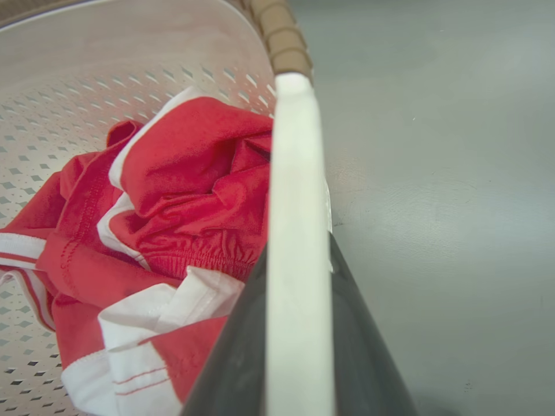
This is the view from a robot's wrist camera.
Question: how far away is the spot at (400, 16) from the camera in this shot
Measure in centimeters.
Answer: 38.1

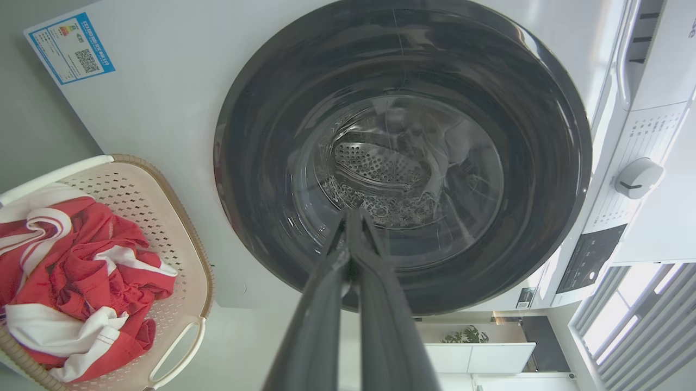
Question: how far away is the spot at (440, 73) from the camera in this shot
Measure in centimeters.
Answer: 27.2

